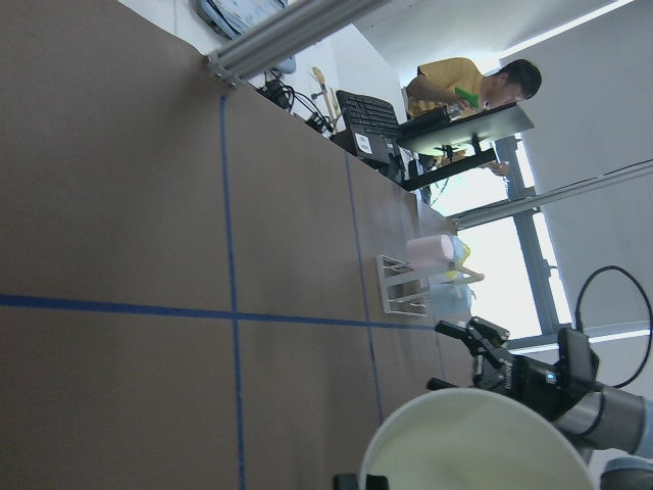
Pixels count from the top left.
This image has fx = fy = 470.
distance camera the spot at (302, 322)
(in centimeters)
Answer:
66.4 centimeters
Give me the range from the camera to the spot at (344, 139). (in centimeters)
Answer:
115.3 centimeters
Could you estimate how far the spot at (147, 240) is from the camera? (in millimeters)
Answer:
509 millimeters
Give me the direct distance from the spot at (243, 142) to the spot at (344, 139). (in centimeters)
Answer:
49.6 centimeters
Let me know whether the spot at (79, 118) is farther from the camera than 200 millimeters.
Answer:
Yes
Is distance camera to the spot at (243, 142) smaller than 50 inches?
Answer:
Yes
